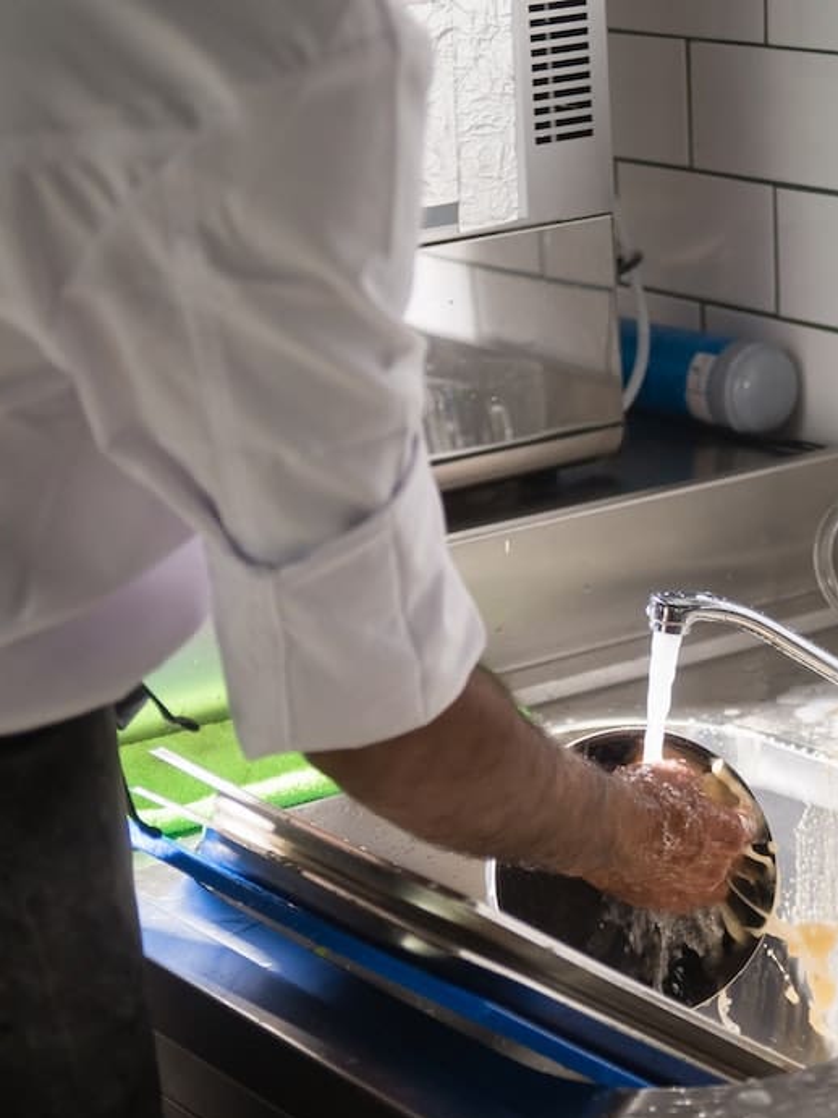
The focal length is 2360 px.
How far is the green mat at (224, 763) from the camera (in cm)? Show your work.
Endpoints: (127, 790), (333, 790)
Physical size ~ 11.7 cm
Size in pixels = 333 - 127 = 206 px
Distance = focal length * physical size / size in pixels = 2360 * 11.7 / 206 = 134.0 cm
